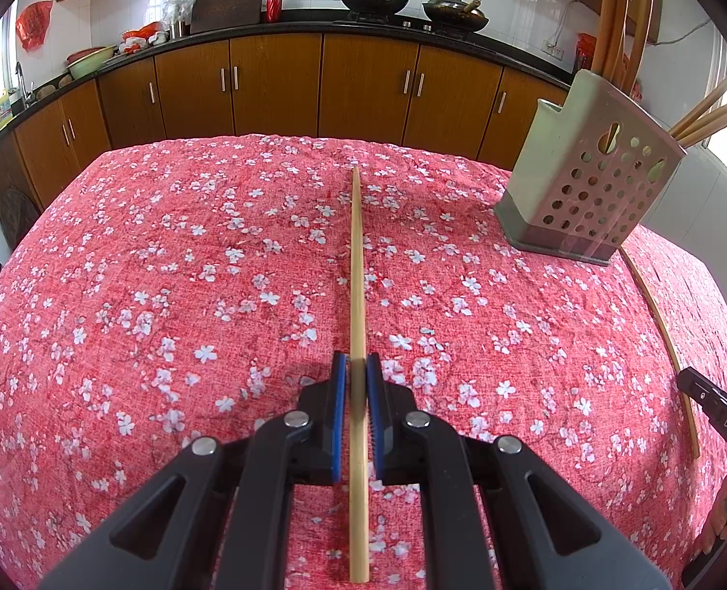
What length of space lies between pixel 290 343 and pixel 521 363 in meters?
0.121

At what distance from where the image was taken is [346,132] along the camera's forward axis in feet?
3.854

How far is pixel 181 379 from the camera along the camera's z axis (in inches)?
4.52

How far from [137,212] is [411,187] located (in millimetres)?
229

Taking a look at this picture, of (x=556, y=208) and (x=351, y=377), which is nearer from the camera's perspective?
(x=351, y=377)

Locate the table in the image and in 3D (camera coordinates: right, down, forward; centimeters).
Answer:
[162, 289], at (-11.5, -0.3, 14.3)

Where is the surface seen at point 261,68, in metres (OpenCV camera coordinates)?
(-0.407, -0.919, 0.894)

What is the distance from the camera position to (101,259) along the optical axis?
0.148 m

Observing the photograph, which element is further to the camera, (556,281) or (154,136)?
(154,136)

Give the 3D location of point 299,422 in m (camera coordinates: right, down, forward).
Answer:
(-0.017, 0.035, 0.076)

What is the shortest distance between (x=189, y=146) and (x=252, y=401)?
0.929 feet

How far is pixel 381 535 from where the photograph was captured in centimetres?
8.7

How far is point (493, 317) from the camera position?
161 mm

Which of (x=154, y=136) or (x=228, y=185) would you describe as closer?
(x=228, y=185)

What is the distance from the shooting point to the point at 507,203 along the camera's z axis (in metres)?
0.214

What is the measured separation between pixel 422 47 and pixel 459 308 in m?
1.219

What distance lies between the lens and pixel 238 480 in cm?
6.3

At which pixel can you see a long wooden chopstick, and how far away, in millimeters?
(357, 265), 162 millimeters

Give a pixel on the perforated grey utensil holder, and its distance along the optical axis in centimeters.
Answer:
(584,202), 16.7 centimeters

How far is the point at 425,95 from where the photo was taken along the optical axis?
3.395ft
